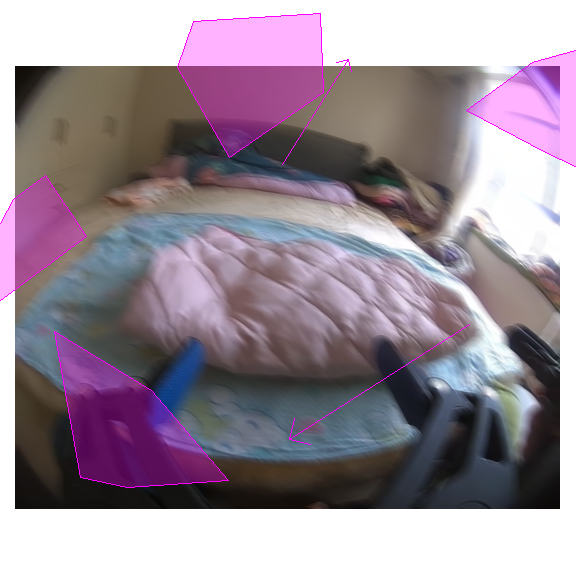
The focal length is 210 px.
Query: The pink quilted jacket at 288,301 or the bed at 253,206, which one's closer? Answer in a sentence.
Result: I'd say the pink quilted jacket.
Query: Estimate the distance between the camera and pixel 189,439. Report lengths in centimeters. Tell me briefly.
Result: 16.8 centimeters or so.
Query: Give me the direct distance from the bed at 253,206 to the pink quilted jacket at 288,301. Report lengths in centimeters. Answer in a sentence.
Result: I'd say 83.6 centimeters.
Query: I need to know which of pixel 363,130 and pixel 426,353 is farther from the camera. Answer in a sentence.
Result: The farther one is pixel 363,130.
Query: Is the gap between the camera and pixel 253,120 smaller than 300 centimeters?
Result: yes
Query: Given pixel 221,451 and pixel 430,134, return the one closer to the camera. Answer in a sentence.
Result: Pixel 221,451 is closer to the camera.
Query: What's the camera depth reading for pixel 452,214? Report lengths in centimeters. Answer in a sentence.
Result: That's 141.8 centimeters.
